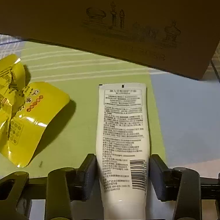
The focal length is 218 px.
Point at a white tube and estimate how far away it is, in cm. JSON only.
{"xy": [122, 127], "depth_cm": 15.8}
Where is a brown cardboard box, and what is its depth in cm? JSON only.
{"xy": [94, 3], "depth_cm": 17.3}
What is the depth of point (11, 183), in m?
0.081
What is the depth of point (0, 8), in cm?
21.0
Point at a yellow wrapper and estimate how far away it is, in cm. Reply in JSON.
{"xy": [15, 107], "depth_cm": 17.6}
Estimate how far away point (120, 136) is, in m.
0.153
